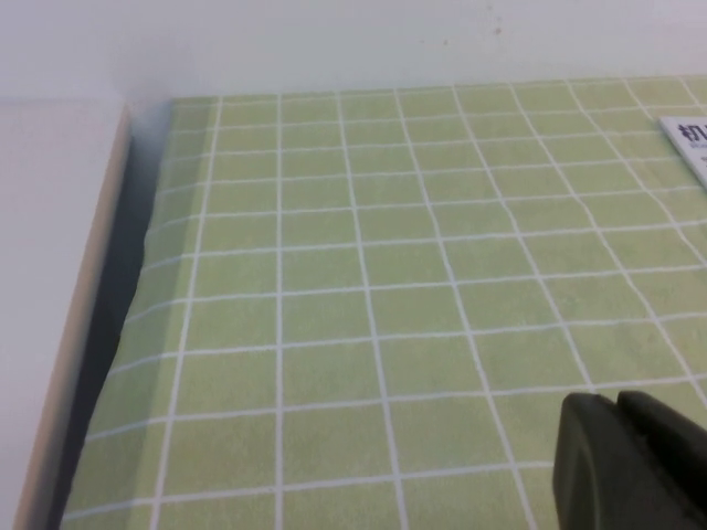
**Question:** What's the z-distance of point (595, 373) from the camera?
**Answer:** Somewhere near 12.8 in.

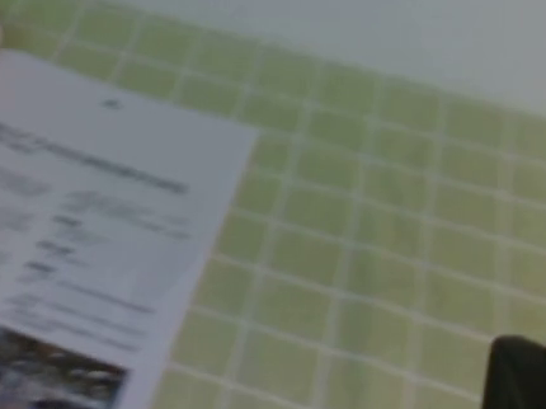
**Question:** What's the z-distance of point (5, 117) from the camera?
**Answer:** Somewhere near 20.6 in.

